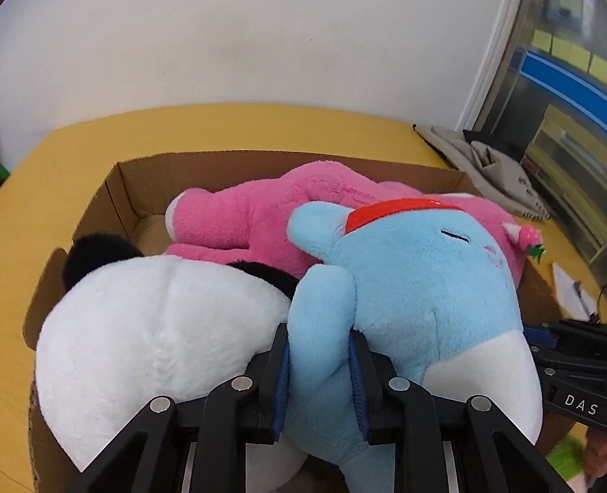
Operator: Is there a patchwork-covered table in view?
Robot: No
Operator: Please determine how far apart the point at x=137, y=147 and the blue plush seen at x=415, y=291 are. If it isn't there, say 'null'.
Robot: 52.8 cm
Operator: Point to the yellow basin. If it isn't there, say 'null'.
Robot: null
